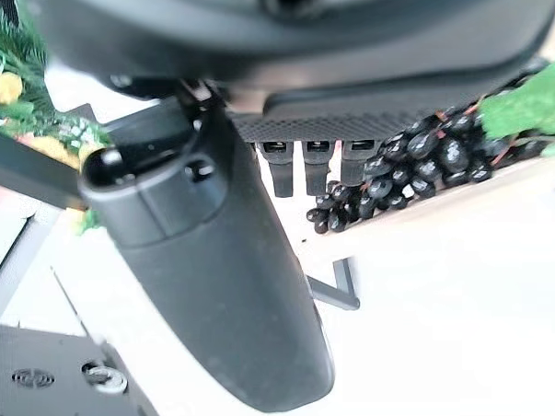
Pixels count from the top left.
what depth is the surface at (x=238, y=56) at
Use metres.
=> Close to 0.04 m.
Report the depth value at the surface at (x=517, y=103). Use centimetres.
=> 15 cm, roughly.
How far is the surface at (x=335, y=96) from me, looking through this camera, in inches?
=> Approximately 2 in.
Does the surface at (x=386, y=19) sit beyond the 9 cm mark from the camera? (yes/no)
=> no
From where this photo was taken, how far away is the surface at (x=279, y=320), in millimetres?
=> Maybe 61 mm.
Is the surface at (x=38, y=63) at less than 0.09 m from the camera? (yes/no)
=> no
